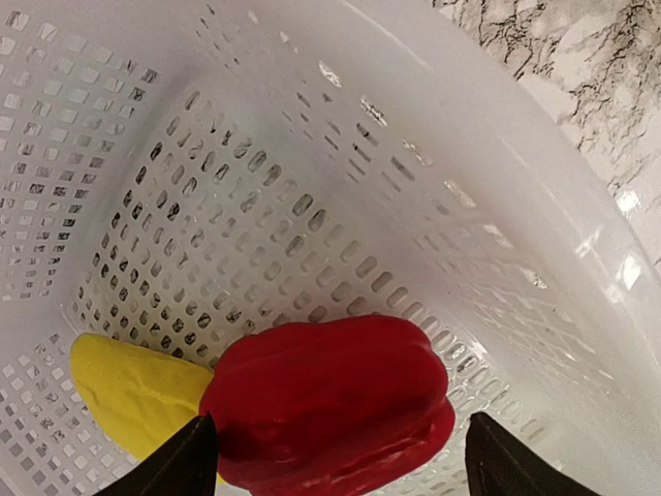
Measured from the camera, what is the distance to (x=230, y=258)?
16.0 cm

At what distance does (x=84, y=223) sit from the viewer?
0.164 metres

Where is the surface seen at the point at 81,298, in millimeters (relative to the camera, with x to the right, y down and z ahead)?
(-168, 28, 186)

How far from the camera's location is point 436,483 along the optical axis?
0.169 metres

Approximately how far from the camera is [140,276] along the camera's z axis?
17.2cm

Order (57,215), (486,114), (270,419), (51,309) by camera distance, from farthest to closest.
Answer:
(51,309) > (57,215) > (270,419) > (486,114)

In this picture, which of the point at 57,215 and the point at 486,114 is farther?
the point at 57,215

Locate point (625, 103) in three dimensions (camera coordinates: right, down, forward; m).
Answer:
(0.138, -0.072, 0.117)

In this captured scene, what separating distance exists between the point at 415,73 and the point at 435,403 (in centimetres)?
10.2

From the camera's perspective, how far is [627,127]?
0.391 ft

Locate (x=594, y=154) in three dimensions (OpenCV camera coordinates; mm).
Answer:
(118, -46, 126)

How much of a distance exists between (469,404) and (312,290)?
97mm

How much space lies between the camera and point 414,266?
146mm

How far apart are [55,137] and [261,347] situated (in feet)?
0.430

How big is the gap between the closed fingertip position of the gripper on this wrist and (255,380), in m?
0.034

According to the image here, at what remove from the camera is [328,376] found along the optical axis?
107 millimetres

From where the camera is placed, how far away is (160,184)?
6.26 inches

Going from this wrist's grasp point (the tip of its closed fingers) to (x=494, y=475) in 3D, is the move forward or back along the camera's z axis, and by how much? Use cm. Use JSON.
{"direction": "back", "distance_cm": 2.2}

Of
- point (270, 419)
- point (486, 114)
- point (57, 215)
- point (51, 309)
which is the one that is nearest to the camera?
point (486, 114)

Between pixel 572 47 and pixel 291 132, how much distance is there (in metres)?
0.138

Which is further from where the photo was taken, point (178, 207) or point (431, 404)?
point (178, 207)

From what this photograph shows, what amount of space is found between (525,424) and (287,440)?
132mm

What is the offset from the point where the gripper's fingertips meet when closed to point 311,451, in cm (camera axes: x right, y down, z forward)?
(-0.9, 0.9, 0.6)

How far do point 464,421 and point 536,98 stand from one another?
0.160 metres

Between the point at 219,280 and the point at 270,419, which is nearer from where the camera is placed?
the point at 270,419

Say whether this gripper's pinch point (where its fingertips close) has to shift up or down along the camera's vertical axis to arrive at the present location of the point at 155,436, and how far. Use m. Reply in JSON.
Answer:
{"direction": "down", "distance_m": 0.029}

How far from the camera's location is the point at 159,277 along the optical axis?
170 millimetres
